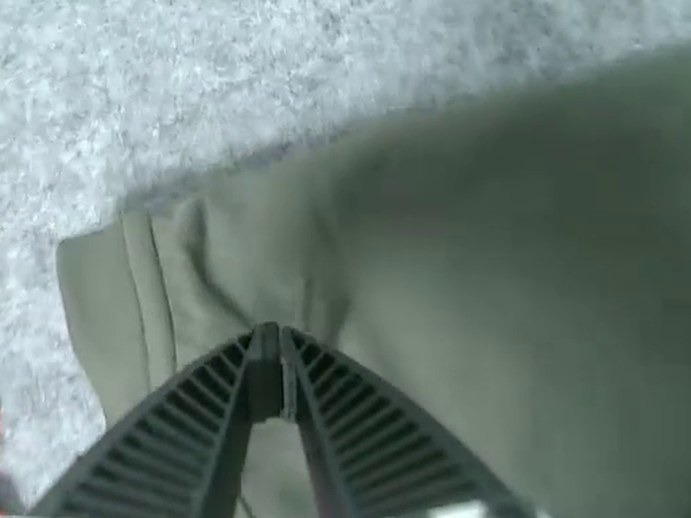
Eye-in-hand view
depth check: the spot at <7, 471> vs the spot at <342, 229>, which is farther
The spot at <7, 471>
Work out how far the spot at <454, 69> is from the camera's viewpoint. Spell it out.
Seven inches
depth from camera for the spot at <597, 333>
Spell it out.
Six inches
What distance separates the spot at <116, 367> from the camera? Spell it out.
Seven inches
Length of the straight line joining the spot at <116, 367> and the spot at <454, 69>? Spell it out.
Five inches
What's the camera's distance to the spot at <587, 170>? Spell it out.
Six inches
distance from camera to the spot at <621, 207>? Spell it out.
Six inches
